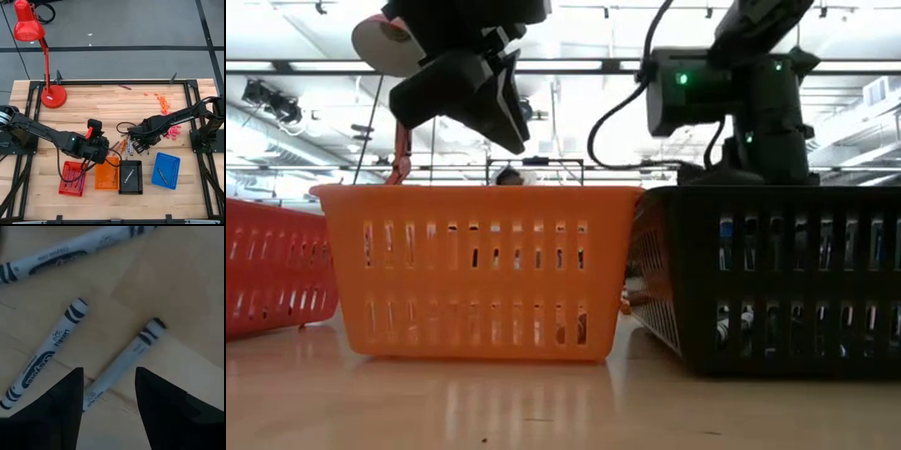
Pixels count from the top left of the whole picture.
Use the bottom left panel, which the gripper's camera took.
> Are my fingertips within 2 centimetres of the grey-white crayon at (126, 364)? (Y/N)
Y
